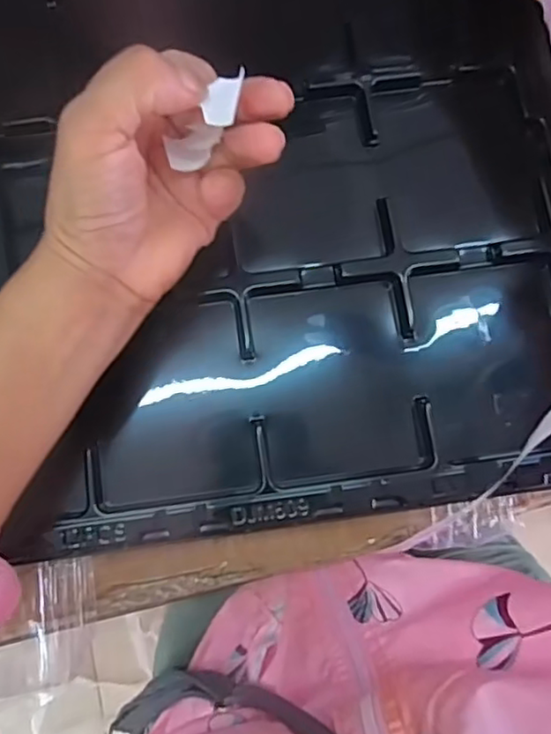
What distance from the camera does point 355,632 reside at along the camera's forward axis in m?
0.402

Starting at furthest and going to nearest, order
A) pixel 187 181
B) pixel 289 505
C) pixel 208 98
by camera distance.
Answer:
pixel 289 505, pixel 187 181, pixel 208 98

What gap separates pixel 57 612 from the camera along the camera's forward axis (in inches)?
13.18

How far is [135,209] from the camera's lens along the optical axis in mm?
217

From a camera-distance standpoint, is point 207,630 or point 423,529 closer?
point 423,529

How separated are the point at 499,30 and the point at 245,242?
187 mm

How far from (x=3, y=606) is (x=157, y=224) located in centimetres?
16.3

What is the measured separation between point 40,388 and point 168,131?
0.112m

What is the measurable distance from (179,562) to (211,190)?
0.661 feet

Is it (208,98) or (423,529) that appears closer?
(208,98)

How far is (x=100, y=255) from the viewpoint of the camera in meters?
0.216

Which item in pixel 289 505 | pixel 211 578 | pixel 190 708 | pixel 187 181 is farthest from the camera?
pixel 190 708

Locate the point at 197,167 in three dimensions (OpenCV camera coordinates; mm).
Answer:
(-30, -78, 238)

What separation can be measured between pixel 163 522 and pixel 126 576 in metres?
0.070

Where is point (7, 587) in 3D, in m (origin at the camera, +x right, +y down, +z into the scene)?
(-0.109, 0.088, 0.257)

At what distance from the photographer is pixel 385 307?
337 millimetres

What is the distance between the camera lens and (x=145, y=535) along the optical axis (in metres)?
0.295

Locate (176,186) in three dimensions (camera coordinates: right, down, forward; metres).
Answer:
(-0.040, -0.073, 0.248)

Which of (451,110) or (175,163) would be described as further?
(451,110)

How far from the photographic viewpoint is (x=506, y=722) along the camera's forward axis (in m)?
0.255

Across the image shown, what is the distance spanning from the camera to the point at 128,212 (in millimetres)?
215

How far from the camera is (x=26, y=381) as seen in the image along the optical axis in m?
0.224

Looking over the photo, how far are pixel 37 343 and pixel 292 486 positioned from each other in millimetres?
139
